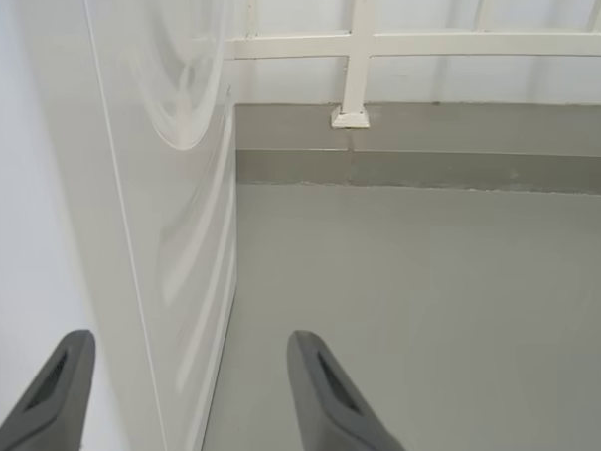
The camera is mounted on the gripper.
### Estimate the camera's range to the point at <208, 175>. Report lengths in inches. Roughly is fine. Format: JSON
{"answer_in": 15}

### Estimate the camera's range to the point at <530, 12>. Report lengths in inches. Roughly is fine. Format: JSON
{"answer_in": 38}

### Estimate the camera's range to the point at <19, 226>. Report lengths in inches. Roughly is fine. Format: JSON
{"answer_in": 6}

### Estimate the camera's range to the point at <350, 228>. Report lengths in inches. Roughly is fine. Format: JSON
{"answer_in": 32}

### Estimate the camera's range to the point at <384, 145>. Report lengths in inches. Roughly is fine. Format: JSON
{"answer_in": 37}

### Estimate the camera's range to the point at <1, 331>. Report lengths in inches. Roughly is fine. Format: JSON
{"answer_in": 7}

